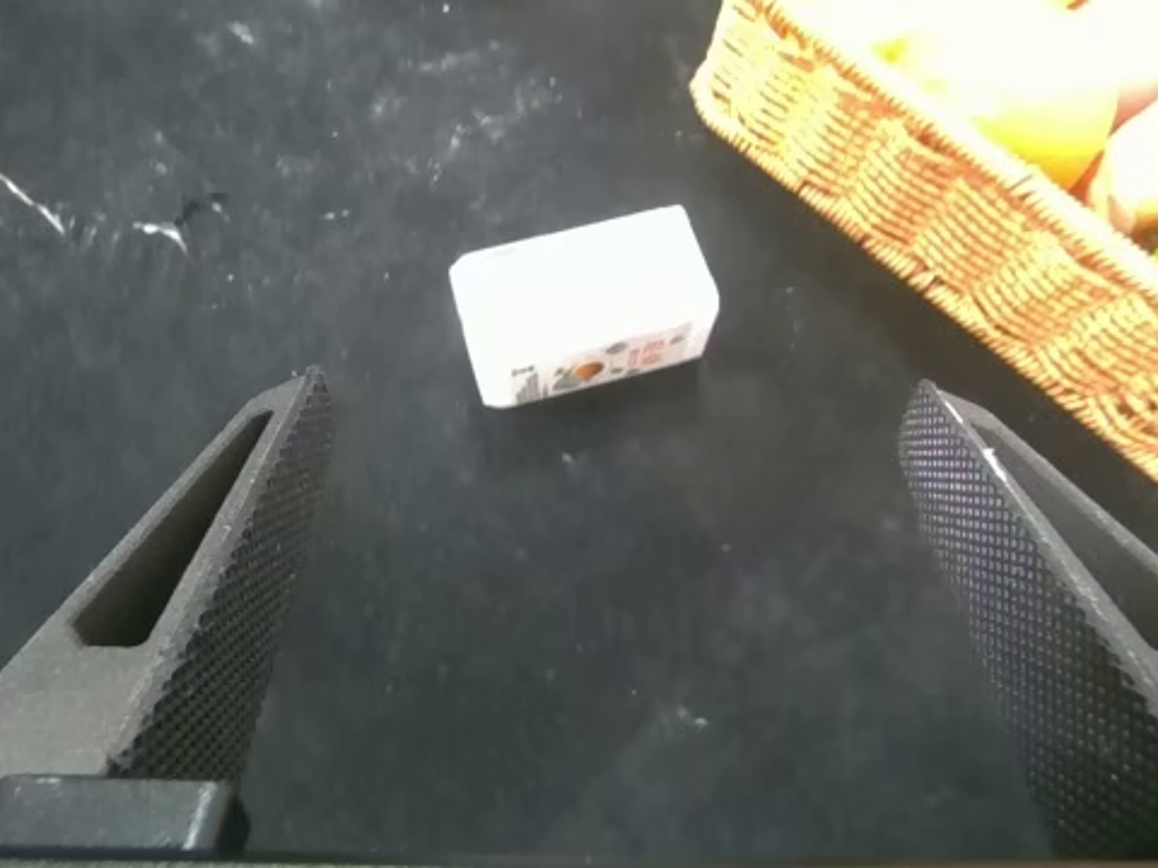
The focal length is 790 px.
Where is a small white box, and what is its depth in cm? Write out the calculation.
Pixel: (587, 302)
Opposite edges: (466, 336), (710, 275)
Size in the image = √((710 − 466)² + (336 − 275)²) = 252 px
Actual size ≈ 8.2 cm
Depth = focal length × actual size ÷ size in the image = 790 × 8.2 ÷ 252 = 25.7 cm
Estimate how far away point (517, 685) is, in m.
0.247
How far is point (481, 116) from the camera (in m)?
0.322
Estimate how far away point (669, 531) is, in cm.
26.6
